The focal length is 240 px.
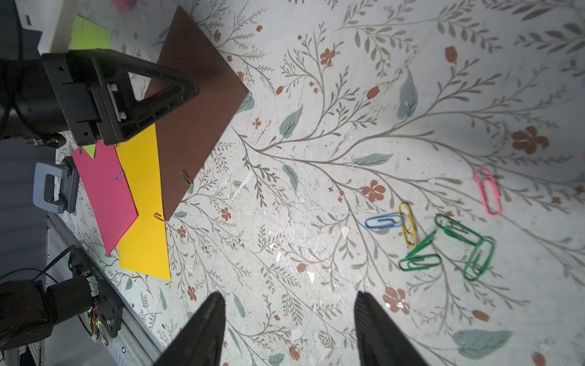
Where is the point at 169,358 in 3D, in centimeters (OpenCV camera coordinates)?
(-3.3, 4.3, 6.7)

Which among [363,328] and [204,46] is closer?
[363,328]

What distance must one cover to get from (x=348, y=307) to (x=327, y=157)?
0.380ft

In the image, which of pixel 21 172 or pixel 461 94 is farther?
pixel 21 172

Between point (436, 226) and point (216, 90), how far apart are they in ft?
0.780

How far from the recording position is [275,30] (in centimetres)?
21.3

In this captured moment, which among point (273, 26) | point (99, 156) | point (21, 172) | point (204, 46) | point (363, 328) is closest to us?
point (363, 328)

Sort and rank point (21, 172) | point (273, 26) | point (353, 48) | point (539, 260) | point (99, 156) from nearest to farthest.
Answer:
point (539, 260)
point (353, 48)
point (273, 26)
point (99, 156)
point (21, 172)

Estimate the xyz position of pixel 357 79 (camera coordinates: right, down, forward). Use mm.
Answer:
(49, -73, 180)

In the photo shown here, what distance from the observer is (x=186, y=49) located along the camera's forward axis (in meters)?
0.280

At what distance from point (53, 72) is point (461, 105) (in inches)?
11.20

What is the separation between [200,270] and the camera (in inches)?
11.91

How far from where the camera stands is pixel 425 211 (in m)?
0.166

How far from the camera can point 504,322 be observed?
15.0 cm

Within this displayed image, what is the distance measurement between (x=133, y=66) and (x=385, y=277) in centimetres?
25.5

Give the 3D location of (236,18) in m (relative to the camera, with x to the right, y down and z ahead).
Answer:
(-0.057, -0.155, 0.236)

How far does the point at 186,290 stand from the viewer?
1.054 ft

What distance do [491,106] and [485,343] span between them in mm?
136

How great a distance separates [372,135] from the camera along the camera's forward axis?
0.586 ft

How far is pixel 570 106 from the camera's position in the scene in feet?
0.408

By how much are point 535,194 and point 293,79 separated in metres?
0.179

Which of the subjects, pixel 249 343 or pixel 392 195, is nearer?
pixel 392 195

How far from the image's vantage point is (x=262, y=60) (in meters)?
0.224
